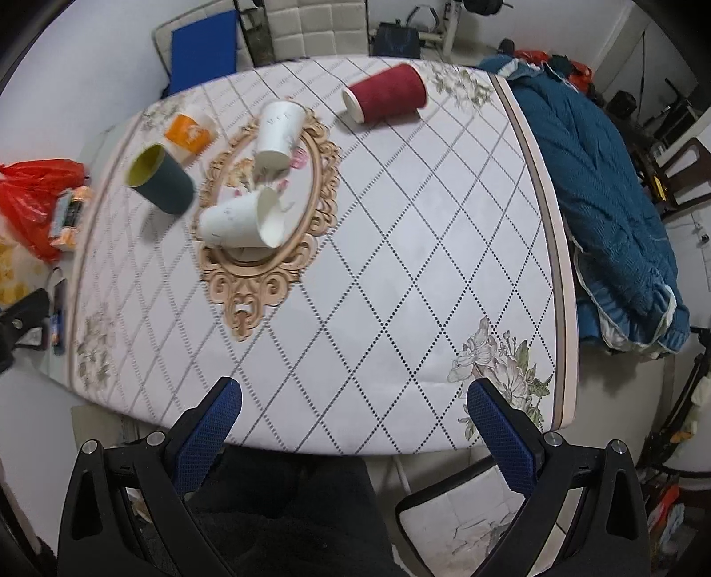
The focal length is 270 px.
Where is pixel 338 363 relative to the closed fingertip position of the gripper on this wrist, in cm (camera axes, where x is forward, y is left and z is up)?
(17.2, 1.7, -3.2)

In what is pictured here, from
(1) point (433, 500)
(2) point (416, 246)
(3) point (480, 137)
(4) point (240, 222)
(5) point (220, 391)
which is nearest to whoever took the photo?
(5) point (220, 391)

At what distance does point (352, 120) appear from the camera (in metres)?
0.362

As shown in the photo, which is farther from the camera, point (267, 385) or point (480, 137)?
point (480, 137)

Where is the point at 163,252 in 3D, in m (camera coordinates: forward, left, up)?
(0.336, 0.285, 0.074)

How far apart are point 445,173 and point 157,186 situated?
39.2 centimetres

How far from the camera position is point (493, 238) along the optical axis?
321 millimetres

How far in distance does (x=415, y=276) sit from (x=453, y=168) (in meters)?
0.177

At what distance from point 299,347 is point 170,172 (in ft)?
0.944

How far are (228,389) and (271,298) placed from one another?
0.228 m

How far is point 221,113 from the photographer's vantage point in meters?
0.383

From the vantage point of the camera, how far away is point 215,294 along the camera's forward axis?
32.1 cm

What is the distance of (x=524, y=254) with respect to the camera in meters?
0.316

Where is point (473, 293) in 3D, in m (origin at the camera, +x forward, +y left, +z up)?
(0.309, -0.146, 0.010)

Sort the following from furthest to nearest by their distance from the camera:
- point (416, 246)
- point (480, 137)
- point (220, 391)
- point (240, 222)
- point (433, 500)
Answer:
point (433, 500), point (480, 137), point (416, 246), point (240, 222), point (220, 391)

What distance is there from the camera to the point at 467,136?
352 mm

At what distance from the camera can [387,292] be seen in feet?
1.027

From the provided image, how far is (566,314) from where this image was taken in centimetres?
29.9

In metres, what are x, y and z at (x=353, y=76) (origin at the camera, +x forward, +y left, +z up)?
(0.386, -0.002, 0.424)

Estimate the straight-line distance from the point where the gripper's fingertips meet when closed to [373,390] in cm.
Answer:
17.8

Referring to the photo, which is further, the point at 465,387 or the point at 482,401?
the point at 465,387

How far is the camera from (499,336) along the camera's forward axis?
299mm

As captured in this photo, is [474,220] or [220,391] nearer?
[220,391]

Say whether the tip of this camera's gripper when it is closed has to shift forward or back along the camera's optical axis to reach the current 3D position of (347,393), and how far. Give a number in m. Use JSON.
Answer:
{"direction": "forward", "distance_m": 0.165}

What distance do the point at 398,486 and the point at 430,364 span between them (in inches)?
36.03

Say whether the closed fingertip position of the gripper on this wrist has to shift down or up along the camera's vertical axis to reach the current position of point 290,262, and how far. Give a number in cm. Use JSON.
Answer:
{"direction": "up", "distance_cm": 8.4}

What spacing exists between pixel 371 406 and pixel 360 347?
68 millimetres
